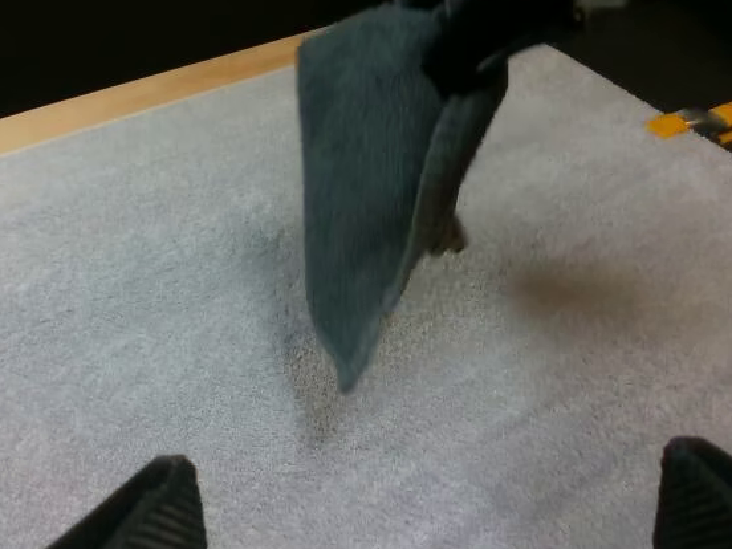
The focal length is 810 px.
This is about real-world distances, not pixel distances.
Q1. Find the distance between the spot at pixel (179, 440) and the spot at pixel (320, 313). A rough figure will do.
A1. 5 inches.

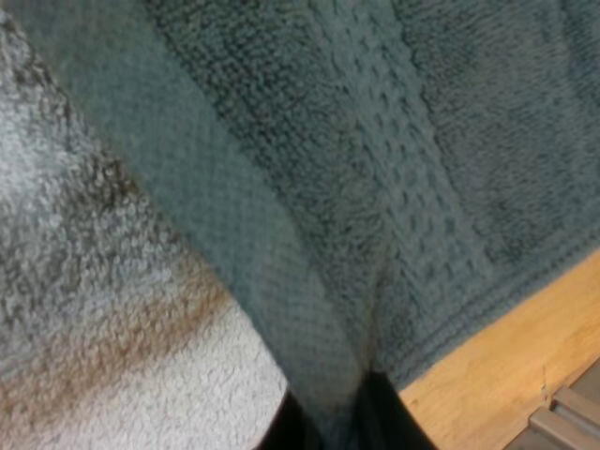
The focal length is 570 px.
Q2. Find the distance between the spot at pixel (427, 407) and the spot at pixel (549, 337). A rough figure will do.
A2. 3 inches.

